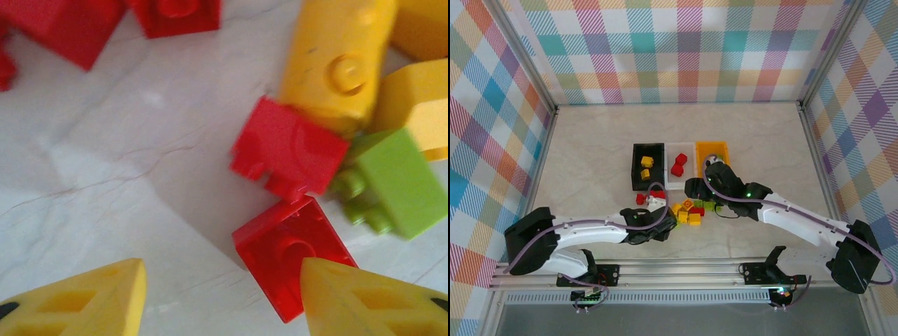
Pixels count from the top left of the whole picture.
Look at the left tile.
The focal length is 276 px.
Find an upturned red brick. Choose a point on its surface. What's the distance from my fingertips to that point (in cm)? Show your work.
Where the fingertips would meet: at (222, 272), depth: about 9.3 cm
Upturned red brick: at (286, 252), depth: about 9.3 cm
Forward = object depth - fingertip depth = 9.3 - 9.3 = 0.0 cm
Right of the fingertips: about 2.2 cm
Down from the fingertips: about -0.7 cm
Straight-line distance = sqrt(forward^2 + right^2 + down^2) = sqrt(0.0^2 + 2.2^2 + (-0.7)^2) = 2.3 cm
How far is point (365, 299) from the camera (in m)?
0.070
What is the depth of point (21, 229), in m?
0.111
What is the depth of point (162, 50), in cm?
11.4
